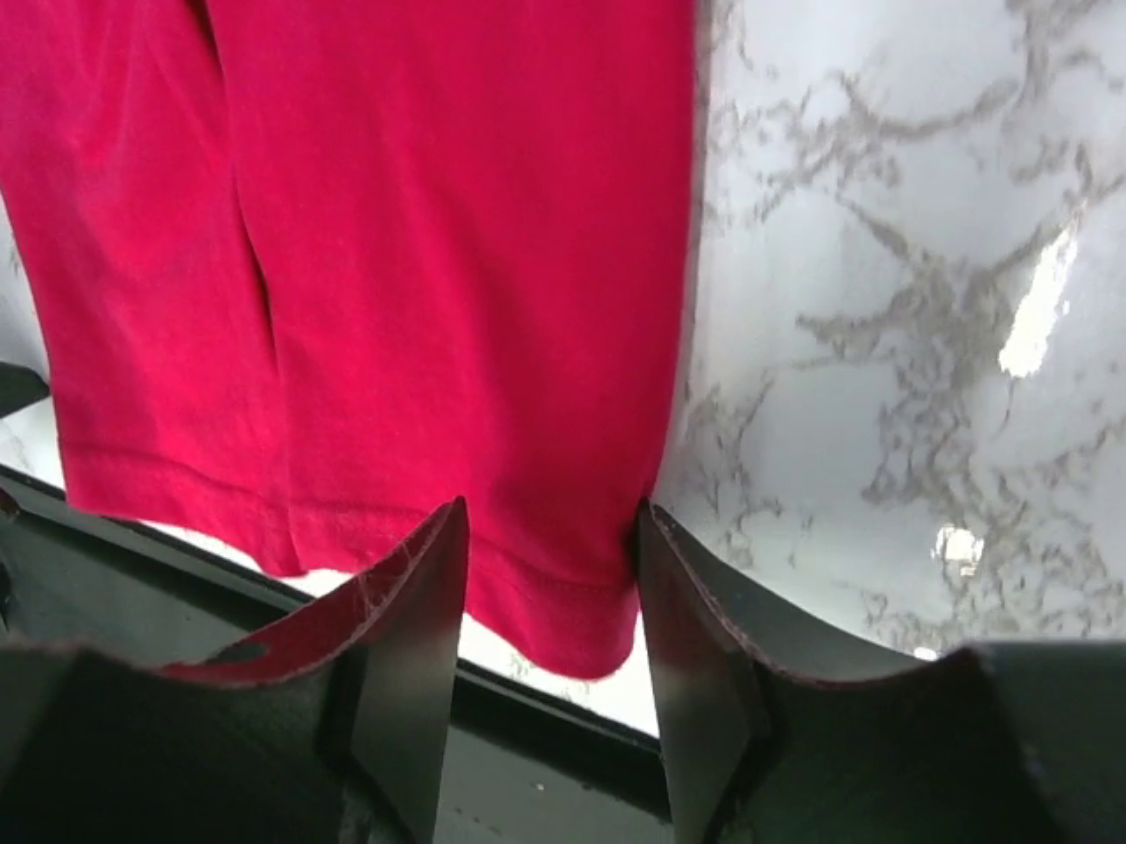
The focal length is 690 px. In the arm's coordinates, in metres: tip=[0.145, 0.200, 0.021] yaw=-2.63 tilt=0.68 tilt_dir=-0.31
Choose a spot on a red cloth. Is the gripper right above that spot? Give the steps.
Red cloth: pixel (354, 247)
Spot straight below the gripper: (553, 516)
Offset right in the image ≈ -0.055 m
Offset up in the image ≈ 0.054 m
Image right, in the arm's axes = (cos(yaw), sin(yaw)) = (cos(-2.63), sin(-2.63)) = (-0.872, -0.490)
Image up, in the arm's axes = (-sin(yaw), cos(yaw)) = (0.490, -0.872)
Move = offset right × image right + offset up × image up = -0.055 × (-0.872, -0.490) + 0.054 × (0.490, -0.872) = (0.074, -0.020) m
Goal = tip + move = (0.145, 0.200) + (0.074, -0.020) = (0.219, 0.180) m
Distance to move = √(0.074² + (-0.020)²) = 0.077 m
Lined up (within 0.02 m)? 0.077 ≥ 0.02, so no
